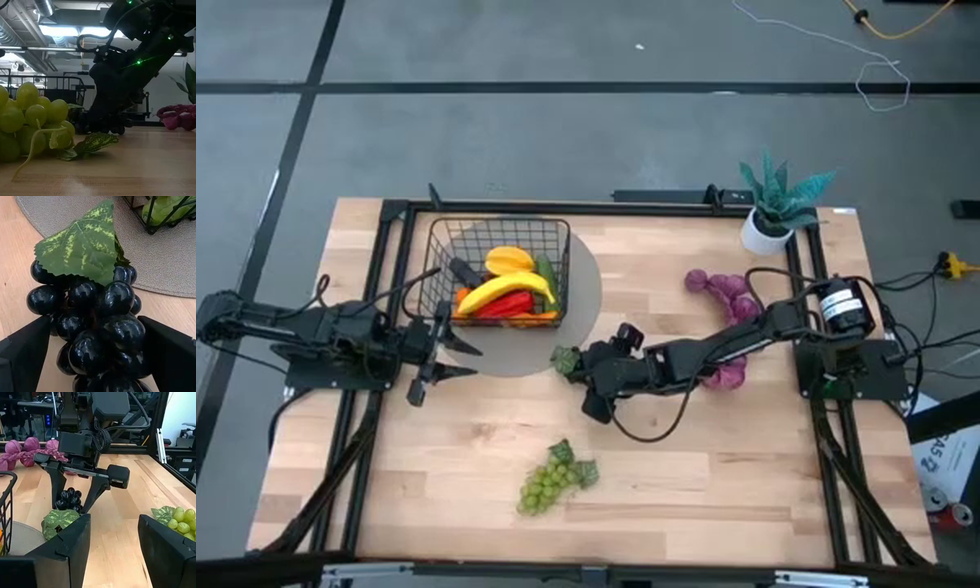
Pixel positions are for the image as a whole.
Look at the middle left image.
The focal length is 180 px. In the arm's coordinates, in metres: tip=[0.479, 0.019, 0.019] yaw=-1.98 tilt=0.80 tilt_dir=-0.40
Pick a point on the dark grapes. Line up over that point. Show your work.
Dark grapes: pixel (98, 324)
Going straight down, the gripper lands at: (95, 323)
Offset right in the image: about 0.000 m
Offset up in the image: about -0.007 m
Image right, in the arm's axes = (cos(yaw), sin(yaw)) = (cos(-1.98), sin(-1.98)) = (-0.398, -0.917)
Image up, in the arm's axes = (-sin(yaw), cos(yaw)) = (0.917, -0.398)
Move = offset right * image right + offset up * image up = 0.000 * (-0.398, -0.917) + (-0.007) * (0.917, -0.398) = (-0.006, 0.003) m
Goal = tip + move = (0.479, 0.019) + (-0.006, 0.003) = (0.473, 0.022) m
Distance to move = sqrt((-0.006)^2 + 0.003^2) = 0.007 m
Lined up before moving (within 0.02 m)? 0.007 < 0.02, so yes
